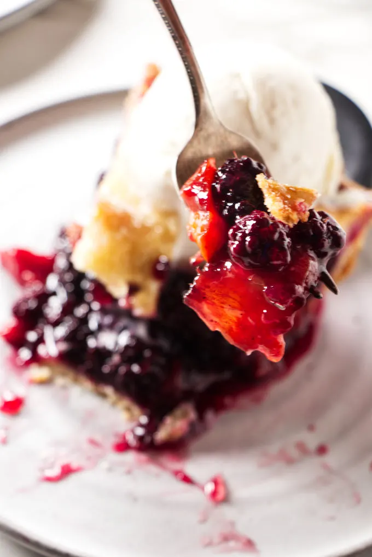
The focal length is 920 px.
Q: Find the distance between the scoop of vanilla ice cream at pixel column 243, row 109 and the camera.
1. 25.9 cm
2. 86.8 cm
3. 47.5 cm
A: 1
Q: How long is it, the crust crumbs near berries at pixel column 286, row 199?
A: 1.4 cm
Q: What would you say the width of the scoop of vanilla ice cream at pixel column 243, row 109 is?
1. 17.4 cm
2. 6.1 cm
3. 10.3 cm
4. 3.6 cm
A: 2
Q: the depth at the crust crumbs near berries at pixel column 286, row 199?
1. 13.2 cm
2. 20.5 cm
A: 2
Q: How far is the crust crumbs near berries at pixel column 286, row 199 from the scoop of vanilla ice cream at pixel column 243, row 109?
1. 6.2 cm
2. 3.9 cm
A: 1
